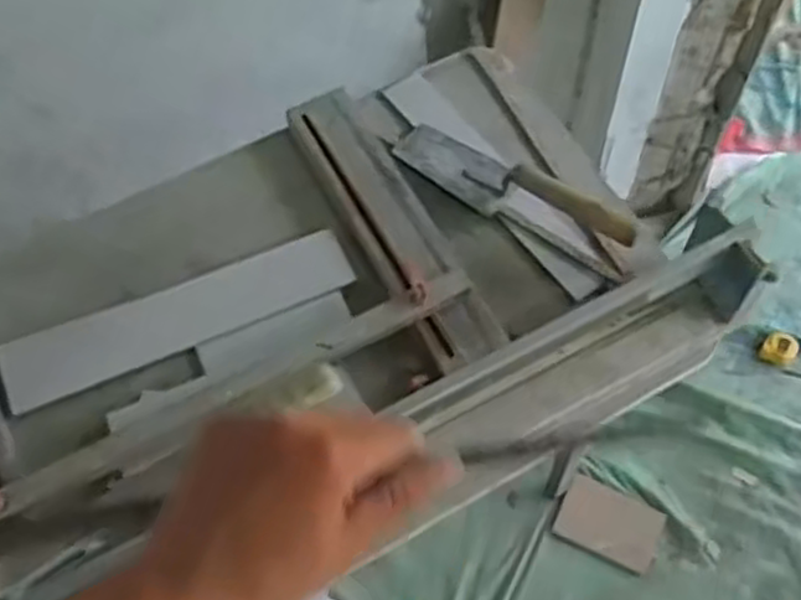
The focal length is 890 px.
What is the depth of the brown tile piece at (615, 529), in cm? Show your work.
Opposite edges: (560, 503), (659, 549)
Physical size ≈ 20.0 cm
Size in the image = √((659 - 560)² + (549 - 503)²) = 109 px
Distance = focal length · physical size / size in the image = 890 · 20.0 / 109 = 163.3 cm
